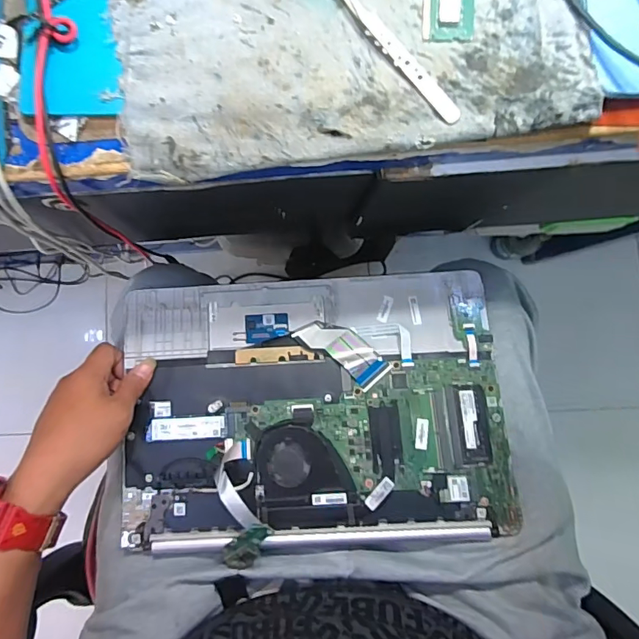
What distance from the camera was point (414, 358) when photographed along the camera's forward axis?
1.551 ft

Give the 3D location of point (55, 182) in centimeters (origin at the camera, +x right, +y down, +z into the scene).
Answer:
(-17.2, -9.0, 28.5)

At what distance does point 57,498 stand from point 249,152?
0.30 m

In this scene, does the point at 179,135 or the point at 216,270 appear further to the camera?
the point at 216,270

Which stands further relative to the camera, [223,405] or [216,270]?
[216,270]

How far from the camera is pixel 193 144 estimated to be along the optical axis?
28.4cm

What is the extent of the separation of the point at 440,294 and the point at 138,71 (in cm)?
33.8

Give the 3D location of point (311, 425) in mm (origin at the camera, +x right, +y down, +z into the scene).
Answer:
(-10, 97, 456)

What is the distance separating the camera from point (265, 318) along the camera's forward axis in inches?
18.50

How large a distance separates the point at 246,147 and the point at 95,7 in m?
0.14

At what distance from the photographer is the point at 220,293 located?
0.47 m

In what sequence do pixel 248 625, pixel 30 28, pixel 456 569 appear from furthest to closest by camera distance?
pixel 456 569, pixel 248 625, pixel 30 28

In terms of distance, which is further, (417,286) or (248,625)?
(417,286)

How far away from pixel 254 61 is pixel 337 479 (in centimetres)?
35.3

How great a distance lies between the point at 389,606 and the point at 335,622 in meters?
0.05

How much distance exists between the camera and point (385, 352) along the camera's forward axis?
46.9cm

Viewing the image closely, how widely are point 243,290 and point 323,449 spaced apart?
0.17 m

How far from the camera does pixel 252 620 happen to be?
397 mm

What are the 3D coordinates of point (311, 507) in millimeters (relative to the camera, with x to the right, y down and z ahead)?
(-10, 165, 444)

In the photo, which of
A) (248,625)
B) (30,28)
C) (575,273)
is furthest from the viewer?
(575,273)

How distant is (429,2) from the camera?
28.8 centimetres

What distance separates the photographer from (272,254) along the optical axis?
74.0 cm

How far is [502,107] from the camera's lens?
0.953ft
